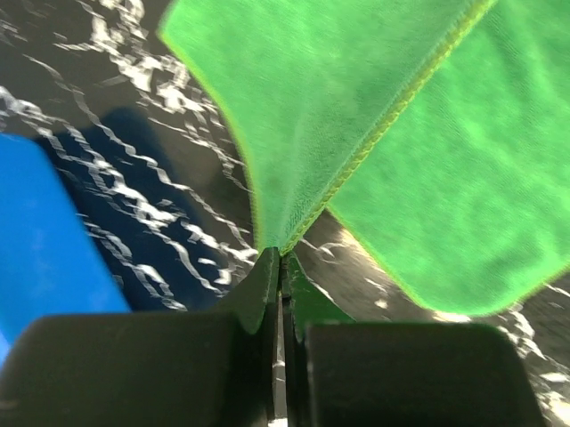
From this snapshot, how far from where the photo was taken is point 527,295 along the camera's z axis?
0.766 feet

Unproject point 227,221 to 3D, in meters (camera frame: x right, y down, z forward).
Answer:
(-0.049, 0.004, 0.289)

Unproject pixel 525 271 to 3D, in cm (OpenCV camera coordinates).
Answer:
(15.7, 3.6, 22.5)

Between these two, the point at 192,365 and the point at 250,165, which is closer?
the point at 192,365

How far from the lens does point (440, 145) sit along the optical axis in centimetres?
22.7

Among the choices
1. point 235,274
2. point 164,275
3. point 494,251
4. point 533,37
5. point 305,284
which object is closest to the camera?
point 305,284

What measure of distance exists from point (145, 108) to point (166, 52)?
49 mm

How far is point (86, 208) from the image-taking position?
1.091 feet

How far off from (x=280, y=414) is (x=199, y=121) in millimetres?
265

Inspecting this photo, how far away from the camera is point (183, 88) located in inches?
10.79

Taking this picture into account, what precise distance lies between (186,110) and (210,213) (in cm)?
8.6

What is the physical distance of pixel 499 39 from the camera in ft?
0.662

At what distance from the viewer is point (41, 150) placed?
0.327 m

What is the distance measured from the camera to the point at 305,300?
9.0 centimetres

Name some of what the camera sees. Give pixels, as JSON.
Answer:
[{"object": "cloth", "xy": [356, 115]}]

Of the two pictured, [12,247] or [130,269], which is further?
[130,269]

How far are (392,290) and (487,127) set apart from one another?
0.422 ft

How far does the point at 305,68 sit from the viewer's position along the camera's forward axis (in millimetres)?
234
